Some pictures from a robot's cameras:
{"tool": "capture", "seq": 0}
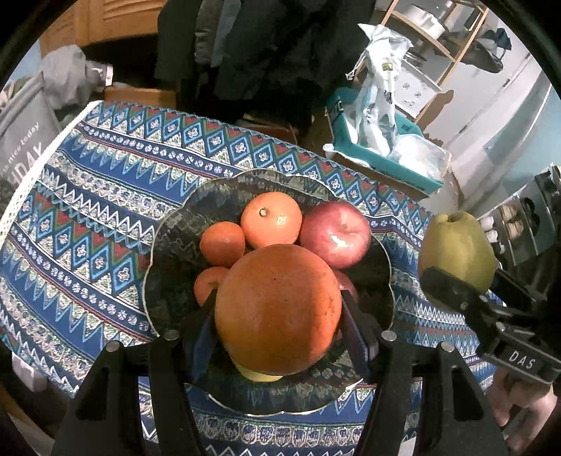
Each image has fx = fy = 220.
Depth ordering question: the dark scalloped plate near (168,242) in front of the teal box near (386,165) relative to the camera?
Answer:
yes
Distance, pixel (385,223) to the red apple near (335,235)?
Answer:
~13.8 cm
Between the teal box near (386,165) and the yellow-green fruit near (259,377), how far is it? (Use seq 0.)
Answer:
~47.4 cm
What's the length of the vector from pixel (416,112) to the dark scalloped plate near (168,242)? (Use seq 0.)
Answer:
~82.3 cm
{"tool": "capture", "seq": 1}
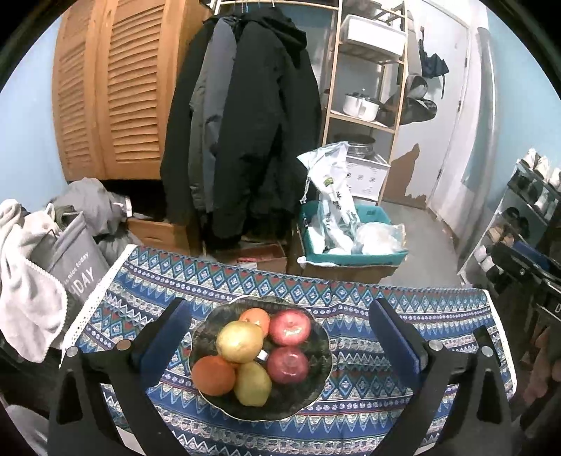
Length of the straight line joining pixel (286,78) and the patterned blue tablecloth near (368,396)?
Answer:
~78.8 cm
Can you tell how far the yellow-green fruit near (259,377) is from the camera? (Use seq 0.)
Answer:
~15.0 cm
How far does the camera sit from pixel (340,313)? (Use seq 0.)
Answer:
~9.7 cm
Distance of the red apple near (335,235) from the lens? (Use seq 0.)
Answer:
~19.3 cm
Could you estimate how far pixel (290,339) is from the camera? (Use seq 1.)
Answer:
~33.2 cm
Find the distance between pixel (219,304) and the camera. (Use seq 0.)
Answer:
~8.6 cm
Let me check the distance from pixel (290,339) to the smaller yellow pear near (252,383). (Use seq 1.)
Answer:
~9.9 cm
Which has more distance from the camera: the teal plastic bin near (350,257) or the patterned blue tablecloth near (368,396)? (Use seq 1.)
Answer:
the teal plastic bin
